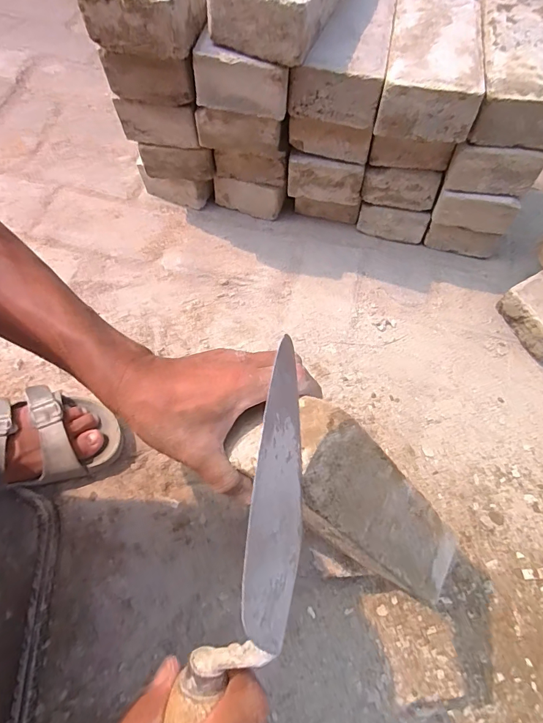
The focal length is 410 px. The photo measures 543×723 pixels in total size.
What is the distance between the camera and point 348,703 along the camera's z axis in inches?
16.55

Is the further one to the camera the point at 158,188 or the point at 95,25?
the point at 158,188

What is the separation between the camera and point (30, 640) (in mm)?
433

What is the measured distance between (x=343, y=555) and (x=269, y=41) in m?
0.527

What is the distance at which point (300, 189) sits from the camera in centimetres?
58.1

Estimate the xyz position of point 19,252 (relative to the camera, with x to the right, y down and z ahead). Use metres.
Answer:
(-0.174, -0.076, 0.290)

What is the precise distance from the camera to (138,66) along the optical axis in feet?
1.492

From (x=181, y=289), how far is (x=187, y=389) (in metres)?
0.390

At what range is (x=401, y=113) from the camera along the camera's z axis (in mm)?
441

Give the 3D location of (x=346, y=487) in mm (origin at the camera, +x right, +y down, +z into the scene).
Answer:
(47, 78, 256)

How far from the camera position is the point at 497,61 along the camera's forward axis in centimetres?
43.2

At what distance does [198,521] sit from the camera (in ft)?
1.605

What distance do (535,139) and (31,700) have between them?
0.784 m

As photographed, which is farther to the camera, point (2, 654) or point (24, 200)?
point (24, 200)

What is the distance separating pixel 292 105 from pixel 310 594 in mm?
555

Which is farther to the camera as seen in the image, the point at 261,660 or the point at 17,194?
the point at 17,194

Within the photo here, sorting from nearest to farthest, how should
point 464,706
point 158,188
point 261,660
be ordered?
point 261,660 < point 464,706 < point 158,188

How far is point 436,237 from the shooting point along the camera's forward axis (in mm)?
611

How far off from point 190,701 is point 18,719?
33.6cm

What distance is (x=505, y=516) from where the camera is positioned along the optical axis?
1.592ft

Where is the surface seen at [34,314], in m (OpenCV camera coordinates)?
(-0.154, -0.031, 0.274)

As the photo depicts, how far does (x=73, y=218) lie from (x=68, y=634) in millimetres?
572

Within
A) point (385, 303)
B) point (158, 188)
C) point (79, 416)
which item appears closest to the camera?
point (79, 416)
